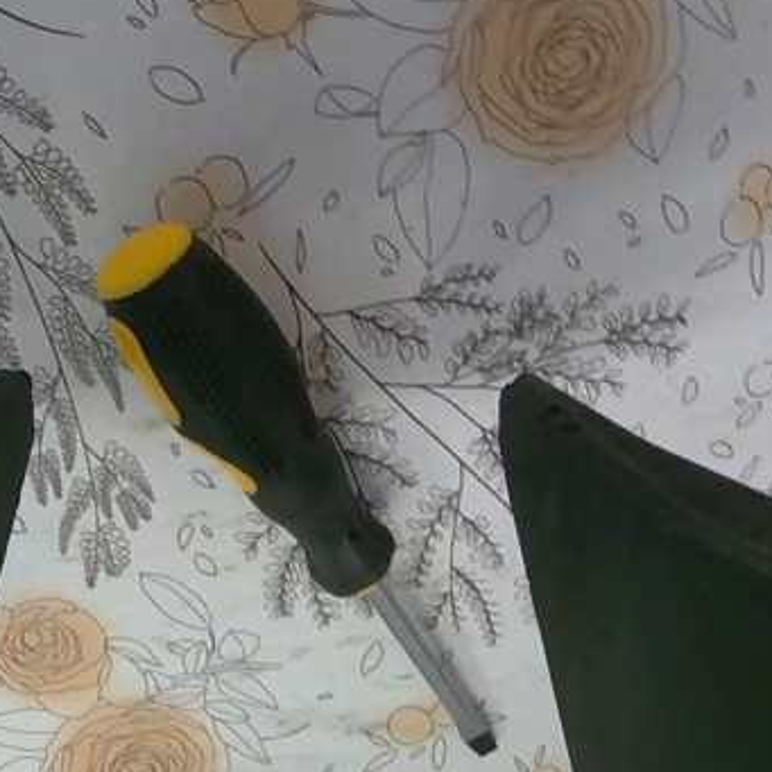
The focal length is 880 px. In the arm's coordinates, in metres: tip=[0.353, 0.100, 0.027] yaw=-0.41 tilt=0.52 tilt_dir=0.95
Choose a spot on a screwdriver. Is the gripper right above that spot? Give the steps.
Screwdriver: at (200, 340)
Going straight down, the gripper lands at: (261, 395)
Offset right in the image: about -0.010 m
Offset up in the image: about 0.013 m
Image right, in the arm's axes = (cos(yaw), sin(yaw)) = (cos(-0.41), sin(-0.41)) = (0.917, -0.399)
Image up, in the arm's axes = (-sin(yaw), cos(yaw)) = (0.399, 0.917)
Move = offset right * image right + offset up * image up = -0.010 * (0.917, -0.399) + 0.013 * (0.399, 0.917) = (-0.004, 0.016) m
Target = tip + move = (0.353, 0.100) + (-0.004, 0.016) = (0.349, 0.116) m
Length of the move = sqrt((-0.004)^2 + 0.016^2) = 0.016 m
Lined up (within 0.02 m)? 0.016 < 0.02, so yes
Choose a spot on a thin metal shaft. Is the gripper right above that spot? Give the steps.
Thin metal shaft: at (456, 702)
Going straight down, the gripper lands at: (261, 395)
Offset right in the image: about 0.046 m
Offset up in the image: about -0.092 m
Image right, in the arm's axes = (cos(yaw), sin(yaw)) = (cos(-0.41), sin(-0.41)) = (0.917, -0.399)
Image up, in the arm's axes = (-sin(yaw), cos(yaw)) = (0.399, 0.917)
Move = offset right * image right + offset up * image up = 0.046 * (0.917, -0.399) + (-0.092) * (0.399, 0.917) = (0.005, -0.103) m
Target = tip + move = (0.353, 0.100) + (0.005, -0.103) = (0.358, -0.003) m
Length of the move = sqrt(0.005^2 + (-0.103)^2) = 0.103 m
Lined up (within 0.02 m)? 0.103 >= 0.02, so no
